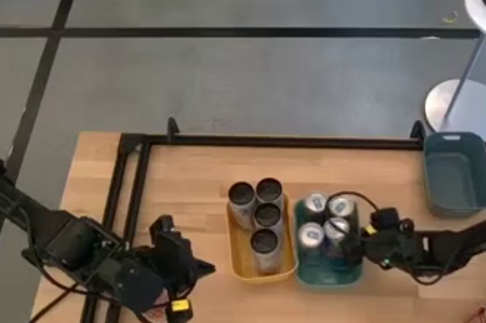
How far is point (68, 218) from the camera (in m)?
0.648
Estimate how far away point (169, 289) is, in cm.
75.1
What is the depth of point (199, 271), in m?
0.788
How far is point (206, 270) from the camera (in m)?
0.803
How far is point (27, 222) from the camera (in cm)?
65.3
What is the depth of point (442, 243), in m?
0.856
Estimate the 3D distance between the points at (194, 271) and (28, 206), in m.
0.259
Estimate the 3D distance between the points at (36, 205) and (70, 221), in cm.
6.4
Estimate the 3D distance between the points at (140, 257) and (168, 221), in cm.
8.1
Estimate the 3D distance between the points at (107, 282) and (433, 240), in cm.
56.0
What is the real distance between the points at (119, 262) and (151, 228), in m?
0.144
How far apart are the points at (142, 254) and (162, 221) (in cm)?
7.4
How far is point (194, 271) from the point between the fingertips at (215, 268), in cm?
5.4
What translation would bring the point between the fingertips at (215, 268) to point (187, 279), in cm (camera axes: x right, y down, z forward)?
-3.2, 0.9, -7.0
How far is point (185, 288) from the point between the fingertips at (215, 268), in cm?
8.1
